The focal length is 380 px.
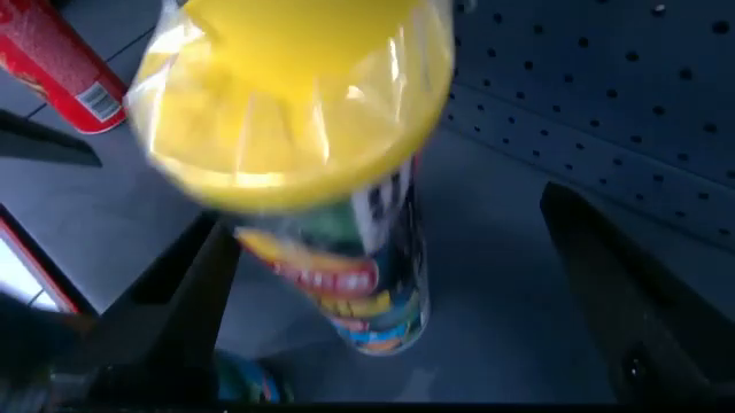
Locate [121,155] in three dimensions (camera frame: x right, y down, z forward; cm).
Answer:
(-22.8, -4.9, 35.1)

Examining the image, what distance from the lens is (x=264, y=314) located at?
0.251 metres

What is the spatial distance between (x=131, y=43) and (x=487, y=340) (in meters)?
0.511

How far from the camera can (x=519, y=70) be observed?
0.760ft

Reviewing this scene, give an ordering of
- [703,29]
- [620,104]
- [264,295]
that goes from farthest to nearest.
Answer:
1. [264,295]
2. [620,104]
3. [703,29]

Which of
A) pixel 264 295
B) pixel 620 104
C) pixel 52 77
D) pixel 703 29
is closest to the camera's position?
pixel 703 29

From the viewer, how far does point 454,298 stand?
23.6 cm

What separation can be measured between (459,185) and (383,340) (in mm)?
143

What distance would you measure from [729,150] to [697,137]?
0.015 m

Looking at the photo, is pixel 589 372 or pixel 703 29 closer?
pixel 703 29

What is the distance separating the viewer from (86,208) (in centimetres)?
32.1

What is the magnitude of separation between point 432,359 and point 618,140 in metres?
0.172

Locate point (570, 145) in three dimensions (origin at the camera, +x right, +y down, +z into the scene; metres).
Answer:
(0.138, -0.042, 0.248)

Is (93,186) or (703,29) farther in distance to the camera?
(93,186)

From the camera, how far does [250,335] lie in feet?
0.800

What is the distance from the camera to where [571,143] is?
247mm

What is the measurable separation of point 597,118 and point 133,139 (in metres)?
0.387

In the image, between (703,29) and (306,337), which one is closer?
(703,29)

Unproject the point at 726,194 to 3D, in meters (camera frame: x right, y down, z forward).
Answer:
(0.202, -0.007, 0.206)

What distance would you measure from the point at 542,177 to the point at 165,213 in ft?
0.975

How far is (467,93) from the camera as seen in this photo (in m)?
0.273

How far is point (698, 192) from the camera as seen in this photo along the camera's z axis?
0.216 metres

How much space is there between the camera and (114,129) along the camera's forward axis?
373mm
